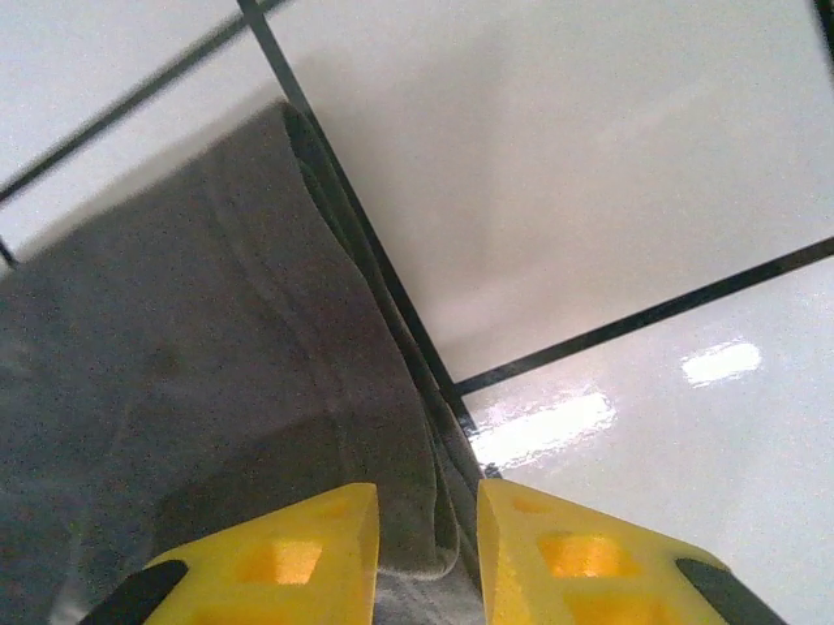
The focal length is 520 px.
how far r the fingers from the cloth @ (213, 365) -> The gap is 0.074 m.
